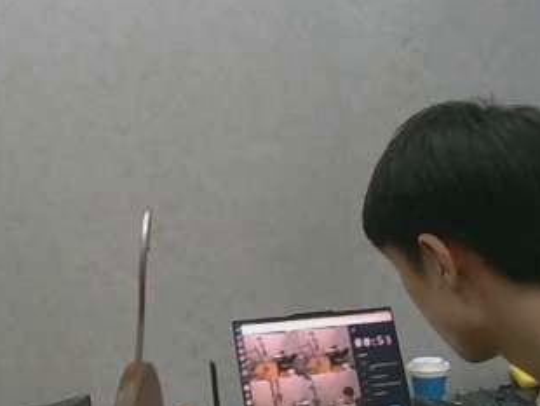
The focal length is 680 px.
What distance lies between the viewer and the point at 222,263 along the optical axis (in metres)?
1.598

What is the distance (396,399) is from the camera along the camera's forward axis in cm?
139.3

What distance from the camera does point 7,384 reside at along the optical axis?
1502 millimetres

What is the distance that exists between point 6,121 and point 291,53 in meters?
0.685

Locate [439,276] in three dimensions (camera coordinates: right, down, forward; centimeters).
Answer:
(17.6, 7.7, 72.0)

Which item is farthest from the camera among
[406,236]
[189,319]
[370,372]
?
[189,319]

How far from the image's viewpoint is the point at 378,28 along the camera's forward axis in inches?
66.68

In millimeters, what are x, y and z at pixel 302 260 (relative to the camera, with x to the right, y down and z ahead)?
(75, 138, 1629)

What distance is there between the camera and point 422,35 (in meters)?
1.709

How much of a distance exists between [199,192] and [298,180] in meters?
0.237

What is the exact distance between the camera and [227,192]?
161.1 centimetres

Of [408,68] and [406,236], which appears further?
[408,68]

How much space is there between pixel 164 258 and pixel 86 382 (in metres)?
0.339

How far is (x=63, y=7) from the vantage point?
1579mm

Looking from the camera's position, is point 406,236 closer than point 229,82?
Yes

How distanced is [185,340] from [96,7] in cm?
80.1

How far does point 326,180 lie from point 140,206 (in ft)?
1.469

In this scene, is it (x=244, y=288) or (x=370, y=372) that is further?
(x=244, y=288)

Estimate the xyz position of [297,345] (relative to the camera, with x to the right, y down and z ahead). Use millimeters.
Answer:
(54, 292, 1384)

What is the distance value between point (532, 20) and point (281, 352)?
41.14 inches

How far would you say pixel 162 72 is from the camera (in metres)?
1.606

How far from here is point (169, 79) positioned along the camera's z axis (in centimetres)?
160.7

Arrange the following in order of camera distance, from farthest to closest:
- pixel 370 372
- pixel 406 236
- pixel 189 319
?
1. pixel 189 319
2. pixel 370 372
3. pixel 406 236
